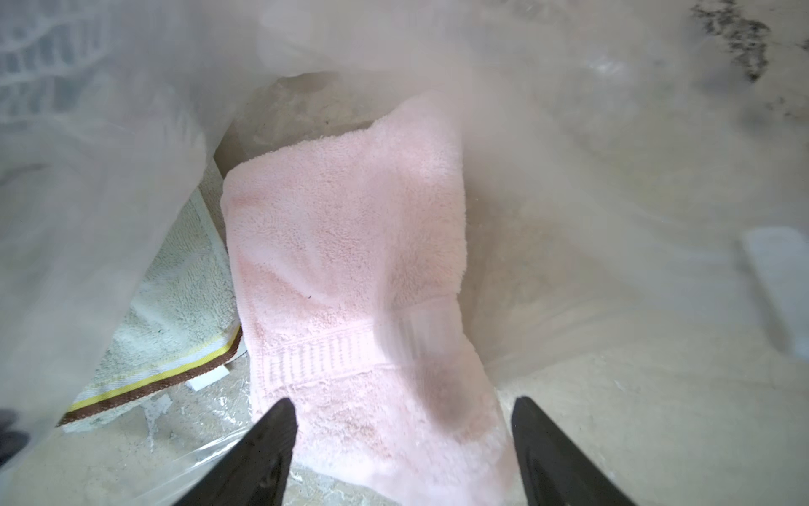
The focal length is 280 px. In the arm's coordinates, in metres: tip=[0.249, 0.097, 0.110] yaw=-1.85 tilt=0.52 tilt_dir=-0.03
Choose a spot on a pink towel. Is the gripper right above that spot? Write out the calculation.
Pink towel: pixel (344, 211)
Where the gripper would land: (415, 375)
Gap right in the picture ~ -0.044 m
Gap up in the picture ~ 0.075 m
Picture right, in the arm's axes = (cos(yaw), sin(yaw)) = (cos(-1.85), sin(-1.85)) = (-0.276, -0.961)
Picture up, in the arm's axes = (-sin(yaw), cos(yaw)) = (0.961, -0.276)
Move = gap right * picture right + gap up * picture up = -0.044 * (-0.276, -0.961) + 0.075 * (0.961, -0.276) = (0.084, 0.022) m
New position = tip + move = (0.249, 0.097) + (0.084, 0.022) = (0.333, 0.119) m
Distance to move = sqrt(0.084**2 + 0.022**2) = 0.087 m
Lined up (within 0.02 m)? 0.087 >= 0.02, so no
